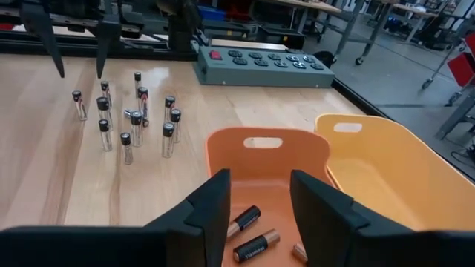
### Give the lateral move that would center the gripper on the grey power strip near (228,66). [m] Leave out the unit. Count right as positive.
-0.033

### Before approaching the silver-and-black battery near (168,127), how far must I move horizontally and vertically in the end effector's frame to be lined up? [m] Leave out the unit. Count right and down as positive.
[-0.095, 0.037]

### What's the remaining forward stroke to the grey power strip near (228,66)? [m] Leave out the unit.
0.414

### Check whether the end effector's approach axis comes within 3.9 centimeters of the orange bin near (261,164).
no

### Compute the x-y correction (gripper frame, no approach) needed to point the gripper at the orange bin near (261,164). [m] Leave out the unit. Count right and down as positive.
[0.017, 0.080]

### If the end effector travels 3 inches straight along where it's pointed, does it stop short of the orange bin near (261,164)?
yes

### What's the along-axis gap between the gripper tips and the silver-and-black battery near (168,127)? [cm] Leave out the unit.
17.8

